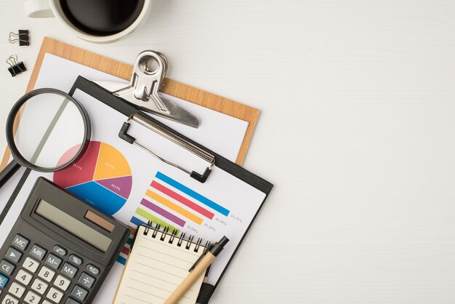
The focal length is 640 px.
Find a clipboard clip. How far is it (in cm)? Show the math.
Location: (150, 89)
Edge pixels: (132, 73), (196, 128)
Apparent span = √((196 - 132)² + (128 - 73)²) = 84 px
Physical span ≈ 8.1 cm
Depth = focal length × physical span / apparent span = 640 × 8.1 / 84 = 61.7 cm
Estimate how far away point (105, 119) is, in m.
0.630
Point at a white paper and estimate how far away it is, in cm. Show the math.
Location: (209, 120)
Edge pixels: (42, 65), (243, 140)
Apparent span = √((243 - 42)² + (140 - 65)²) = 215 px
Physical span ≈ 20.8 cm
Depth = focal length × physical span / apparent span = 640 × 20.8 / 215 = 61.9 cm
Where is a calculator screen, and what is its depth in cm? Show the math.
Location: (73, 225)
Edge pixels: (38, 205), (108, 246)
Apparent span = √((108 - 38)² + (246 - 205)²) = 81 px
Physical span ≈ 7.8 cm
Depth = focal length × physical span / apparent span = 640 × 7.8 / 81 = 61.6 cm
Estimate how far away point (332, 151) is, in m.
0.622
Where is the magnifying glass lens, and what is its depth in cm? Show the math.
Location: (49, 132)
Edge pixels: (43, 170), (54, 94)
Apparent span = √((54 - 43)² + (170 - 94)²) = 77 px
Physical span ≈ 7.5 cm
Depth = focal length × physical span / apparent span = 640 × 7.5 / 77 = 62.3 cm
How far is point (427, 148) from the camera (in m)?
0.624
